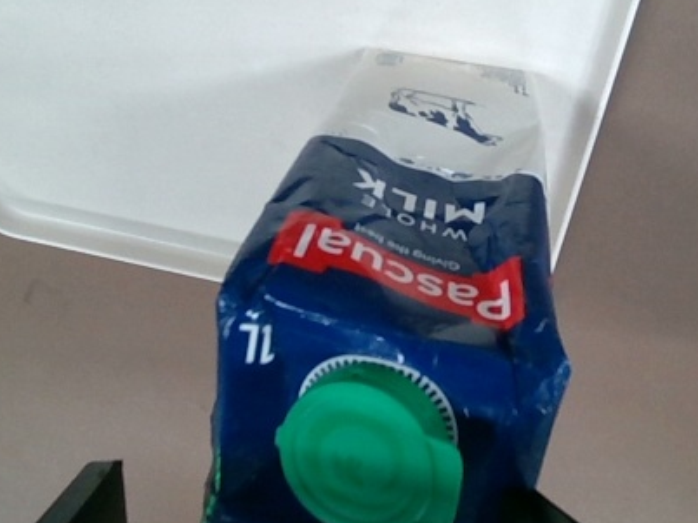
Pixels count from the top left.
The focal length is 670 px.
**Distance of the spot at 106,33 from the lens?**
307 mm

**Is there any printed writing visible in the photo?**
Yes, there is printed writing visible.

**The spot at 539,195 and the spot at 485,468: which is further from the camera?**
the spot at 539,195

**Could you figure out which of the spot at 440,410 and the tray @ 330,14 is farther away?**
the tray @ 330,14

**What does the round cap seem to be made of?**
It seems to be made of plastic.

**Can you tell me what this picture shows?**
A blue and white carton of Pascual whole milk with a green cap is seen up close, with a white tray behind it on a brownish surface.

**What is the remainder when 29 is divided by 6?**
The remainder is 5.

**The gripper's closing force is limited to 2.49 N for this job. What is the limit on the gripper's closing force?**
The closing force is limited to 2.49 N.

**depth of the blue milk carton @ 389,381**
123 mm

